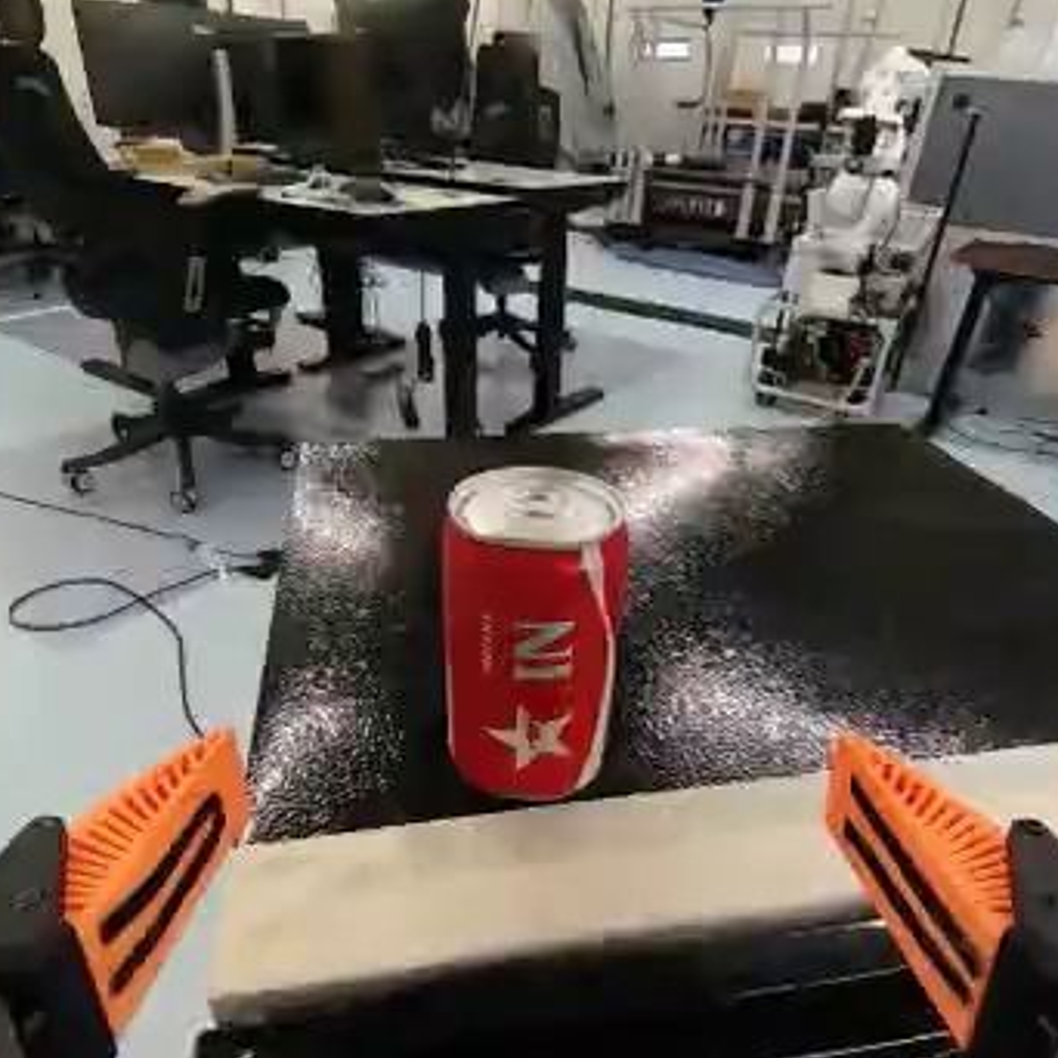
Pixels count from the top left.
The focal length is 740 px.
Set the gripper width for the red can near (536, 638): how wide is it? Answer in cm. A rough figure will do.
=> About 5 cm.
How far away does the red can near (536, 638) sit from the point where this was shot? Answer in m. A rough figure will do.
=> About 0.22 m.
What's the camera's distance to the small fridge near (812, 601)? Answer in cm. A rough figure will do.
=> About 38 cm.
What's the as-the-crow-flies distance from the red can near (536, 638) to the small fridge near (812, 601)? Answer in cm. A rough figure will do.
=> About 21 cm.
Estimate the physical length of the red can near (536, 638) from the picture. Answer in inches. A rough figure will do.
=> About 4 in.
